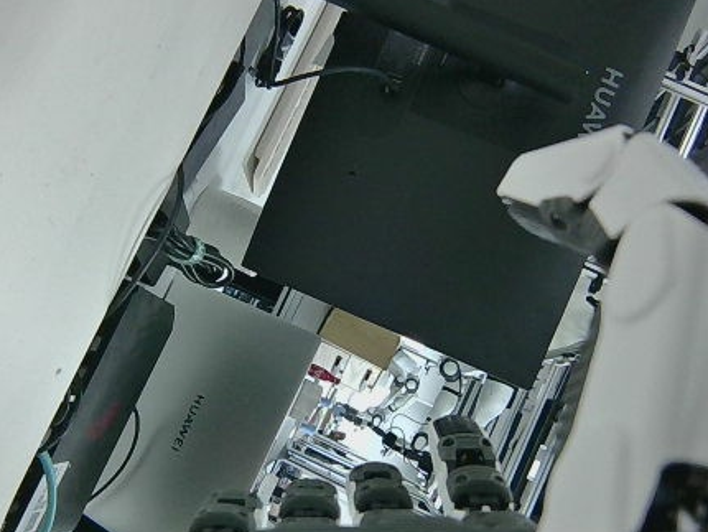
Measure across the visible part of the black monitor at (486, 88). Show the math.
Actual span ≈ 26.5 cm
Opposite edges: (340, 26), (585, 131)
Apparent span = √((585 - 340)² + (131 - 26)²) = 267 px
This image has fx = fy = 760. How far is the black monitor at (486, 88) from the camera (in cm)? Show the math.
Depth = focal length × actual span / apparent span = 760 × 26.5 / 267 = 75.4 cm
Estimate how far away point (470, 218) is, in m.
0.745
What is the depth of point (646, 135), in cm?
10.9
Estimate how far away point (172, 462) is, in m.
0.895
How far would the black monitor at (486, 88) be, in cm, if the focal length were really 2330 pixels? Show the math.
Depth = focal length × actual span / apparent span = 2330 × 26.5 / 267 = 231.3 cm
